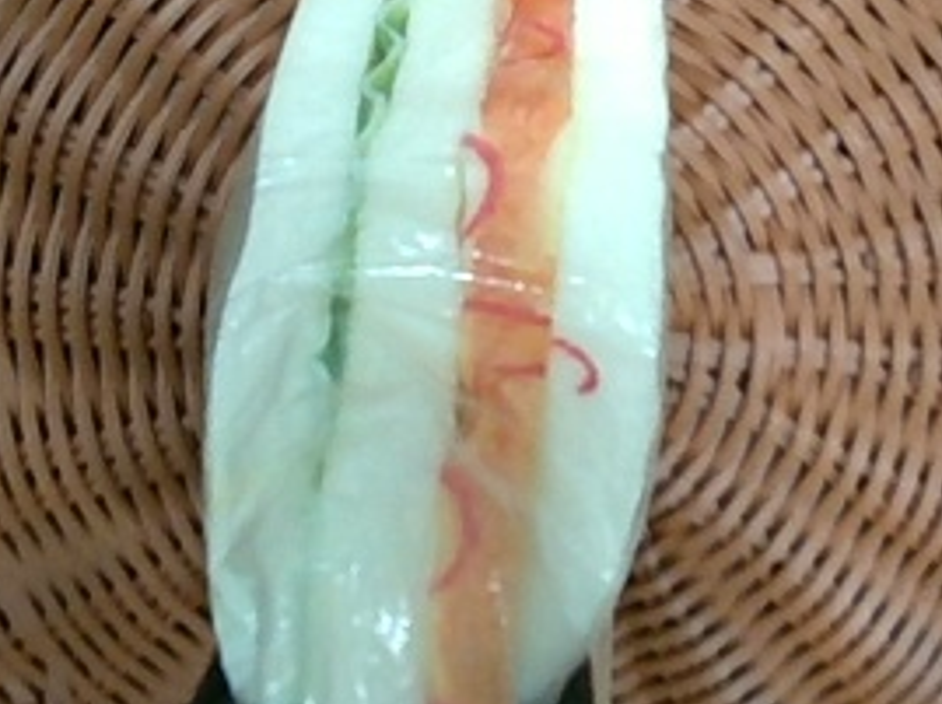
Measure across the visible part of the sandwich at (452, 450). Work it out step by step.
Actual size ~ 4.8 cm
Endpoints: (208, 443), (652, 456)
Apparent size = sqrt((652 - 208)**2 + (456 - 443)**2) = 444 px
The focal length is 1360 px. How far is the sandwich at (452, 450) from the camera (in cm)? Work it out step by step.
Distance = focal length * actual size / apparent size = 1360 * 4.8 / 444 = 14.7 cm
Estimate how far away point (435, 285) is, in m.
0.150
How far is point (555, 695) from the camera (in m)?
0.134
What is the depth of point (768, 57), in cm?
22.2
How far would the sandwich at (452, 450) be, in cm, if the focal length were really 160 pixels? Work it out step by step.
Distance = focal length * actual size / apparent size = 160 * 4.8 / 444 = 1.7 cm
